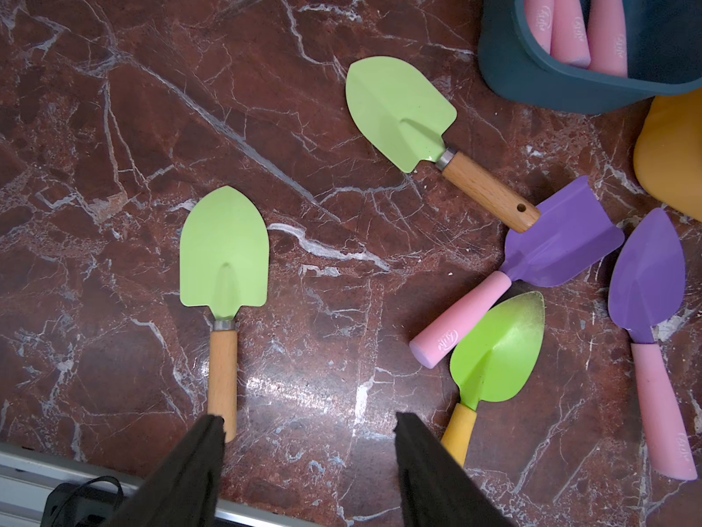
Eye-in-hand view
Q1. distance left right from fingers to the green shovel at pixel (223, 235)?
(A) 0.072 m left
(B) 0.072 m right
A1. (A)

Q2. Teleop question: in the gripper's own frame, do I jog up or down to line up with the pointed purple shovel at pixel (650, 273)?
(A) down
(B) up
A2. (A)

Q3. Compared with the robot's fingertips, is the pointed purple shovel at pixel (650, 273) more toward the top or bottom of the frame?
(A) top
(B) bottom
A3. (A)

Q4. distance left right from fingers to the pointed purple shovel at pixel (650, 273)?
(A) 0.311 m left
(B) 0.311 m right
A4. (B)

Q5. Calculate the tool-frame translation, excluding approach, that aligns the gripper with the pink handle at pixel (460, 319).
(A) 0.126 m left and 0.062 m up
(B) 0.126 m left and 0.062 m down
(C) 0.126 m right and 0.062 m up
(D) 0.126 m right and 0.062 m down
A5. (D)

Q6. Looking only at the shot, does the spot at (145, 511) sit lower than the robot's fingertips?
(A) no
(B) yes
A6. (B)

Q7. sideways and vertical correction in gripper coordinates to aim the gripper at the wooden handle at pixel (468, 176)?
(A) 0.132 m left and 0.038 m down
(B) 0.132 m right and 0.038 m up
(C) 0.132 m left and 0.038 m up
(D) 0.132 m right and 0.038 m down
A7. (B)

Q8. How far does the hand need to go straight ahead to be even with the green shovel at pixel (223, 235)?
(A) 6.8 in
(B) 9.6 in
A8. (A)

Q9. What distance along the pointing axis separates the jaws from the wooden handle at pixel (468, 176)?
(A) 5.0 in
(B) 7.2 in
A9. (B)

